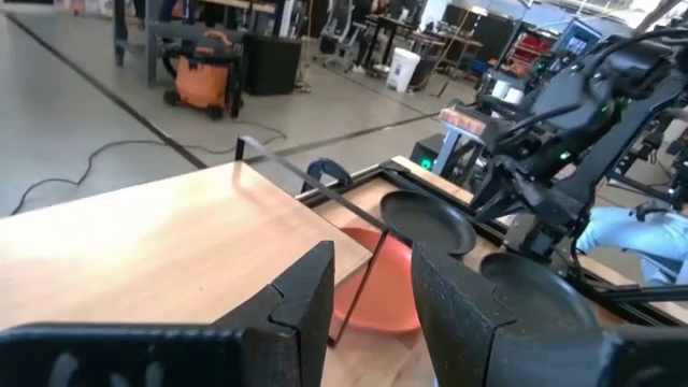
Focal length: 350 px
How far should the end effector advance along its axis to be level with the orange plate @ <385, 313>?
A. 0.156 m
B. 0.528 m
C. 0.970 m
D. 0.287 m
D.
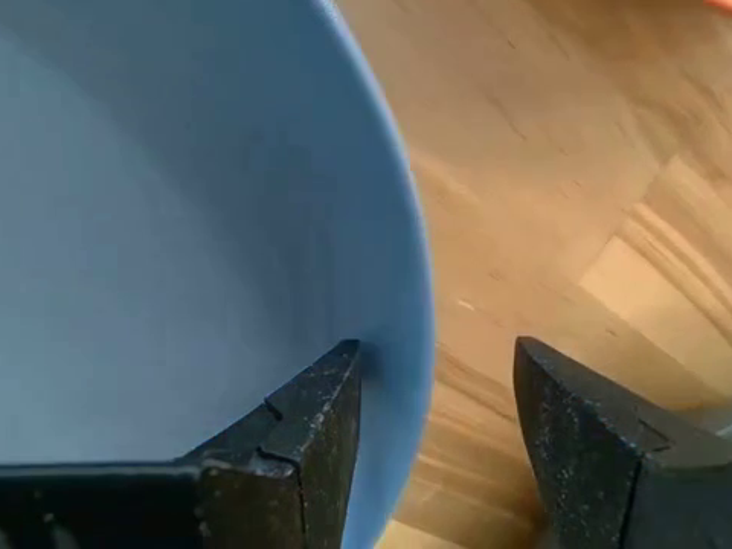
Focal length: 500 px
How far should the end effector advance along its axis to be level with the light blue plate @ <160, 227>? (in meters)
0.009 m
